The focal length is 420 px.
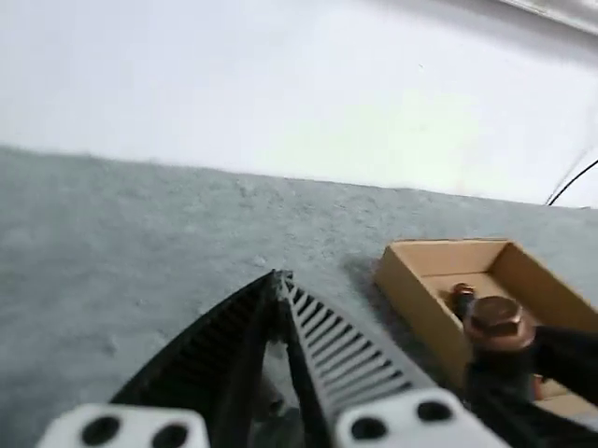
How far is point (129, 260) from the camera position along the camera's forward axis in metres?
0.306

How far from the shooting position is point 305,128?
1.568ft

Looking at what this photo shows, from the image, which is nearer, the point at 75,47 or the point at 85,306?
the point at 85,306

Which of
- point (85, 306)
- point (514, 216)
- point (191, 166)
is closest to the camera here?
point (85, 306)

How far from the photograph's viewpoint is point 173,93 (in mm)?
419

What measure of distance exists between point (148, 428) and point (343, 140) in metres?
0.455

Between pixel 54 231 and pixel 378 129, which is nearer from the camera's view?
pixel 54 231

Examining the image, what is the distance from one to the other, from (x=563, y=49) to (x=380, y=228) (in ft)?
1.047

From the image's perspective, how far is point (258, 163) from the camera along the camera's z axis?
19.20 inches

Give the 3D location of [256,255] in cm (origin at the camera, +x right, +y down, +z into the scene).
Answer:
(-3.5, 2.6, 35.2)

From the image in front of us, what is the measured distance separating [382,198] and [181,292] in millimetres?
297

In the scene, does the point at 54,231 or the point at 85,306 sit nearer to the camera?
the point at 85,306

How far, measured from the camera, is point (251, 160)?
48.2 cm

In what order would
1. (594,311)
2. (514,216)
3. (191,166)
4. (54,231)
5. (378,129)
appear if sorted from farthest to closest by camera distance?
(514,216)
(378,129)
(191,166)
(594,311)
(54,231)

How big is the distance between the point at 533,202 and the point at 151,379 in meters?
0.688

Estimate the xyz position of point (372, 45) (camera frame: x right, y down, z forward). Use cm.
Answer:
(7.7, -18.6, 44.1)

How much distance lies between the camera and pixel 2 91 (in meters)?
0.379

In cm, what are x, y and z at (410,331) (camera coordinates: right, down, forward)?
(8.6, 8.3, 32.4)

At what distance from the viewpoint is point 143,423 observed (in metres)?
0.074

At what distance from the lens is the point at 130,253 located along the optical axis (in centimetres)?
31.3

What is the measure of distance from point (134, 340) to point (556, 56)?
55.3cm

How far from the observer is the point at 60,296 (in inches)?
10.38
